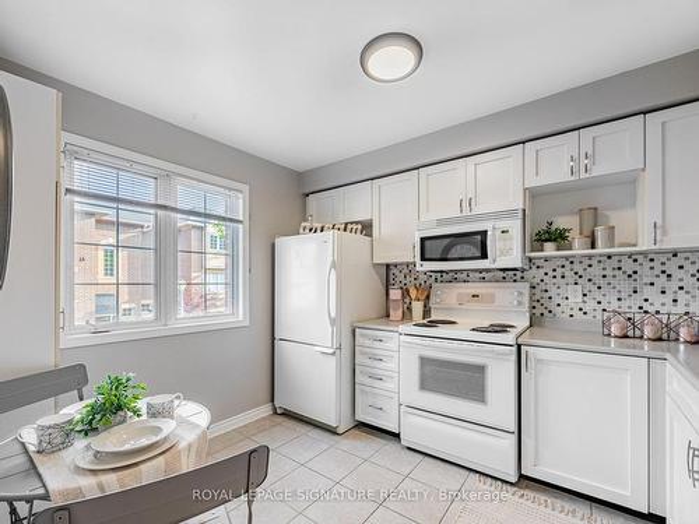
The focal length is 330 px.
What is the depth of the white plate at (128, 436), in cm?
112.7
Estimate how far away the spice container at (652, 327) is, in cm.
200.2
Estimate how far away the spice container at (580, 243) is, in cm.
218.4
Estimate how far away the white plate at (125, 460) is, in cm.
100.8
